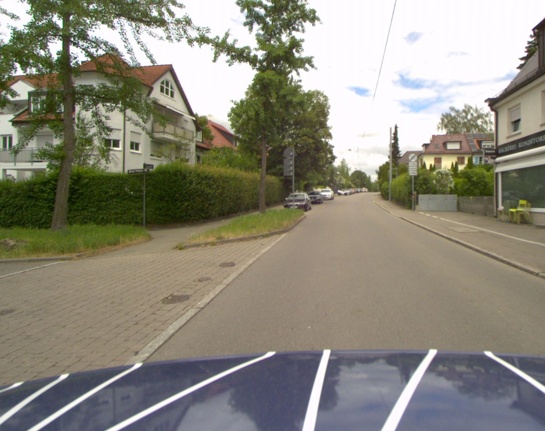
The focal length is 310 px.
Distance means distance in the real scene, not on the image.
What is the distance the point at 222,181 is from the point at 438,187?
16.4 m

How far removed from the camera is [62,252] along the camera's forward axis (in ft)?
28.0

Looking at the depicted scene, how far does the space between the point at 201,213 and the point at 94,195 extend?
165 inches

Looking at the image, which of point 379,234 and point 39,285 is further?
point 379,234

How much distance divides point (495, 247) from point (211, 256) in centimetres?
825

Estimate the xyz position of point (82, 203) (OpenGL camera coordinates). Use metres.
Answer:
(-7.56, 0.56, -14.54)

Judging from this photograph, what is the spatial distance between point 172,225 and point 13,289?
836 centimetres

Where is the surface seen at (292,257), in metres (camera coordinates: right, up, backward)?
(0.60, -1.07, -8.23)

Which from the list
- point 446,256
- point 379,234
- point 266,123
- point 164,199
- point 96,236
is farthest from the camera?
point 164,199

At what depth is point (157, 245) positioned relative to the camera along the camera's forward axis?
1098 cm

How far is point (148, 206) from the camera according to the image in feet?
47.8

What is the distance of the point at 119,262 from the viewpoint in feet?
27.6

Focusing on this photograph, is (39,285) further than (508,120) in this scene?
No

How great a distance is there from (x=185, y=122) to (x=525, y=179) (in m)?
35.9

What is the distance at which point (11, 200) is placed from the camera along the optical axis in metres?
15.2

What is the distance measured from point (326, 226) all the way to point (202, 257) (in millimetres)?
7028

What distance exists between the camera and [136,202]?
14493 millimetres

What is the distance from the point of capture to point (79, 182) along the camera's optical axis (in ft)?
47.9

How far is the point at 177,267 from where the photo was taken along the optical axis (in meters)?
7.69

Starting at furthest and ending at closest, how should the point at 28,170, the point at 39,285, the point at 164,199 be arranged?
the point at 28,170, the point at 164,199, the point at 39,285

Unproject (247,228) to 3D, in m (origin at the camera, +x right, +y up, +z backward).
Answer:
(-0.73, -0.42, -11.33)

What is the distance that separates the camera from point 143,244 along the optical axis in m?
10.8

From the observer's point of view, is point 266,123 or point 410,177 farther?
point 410,177
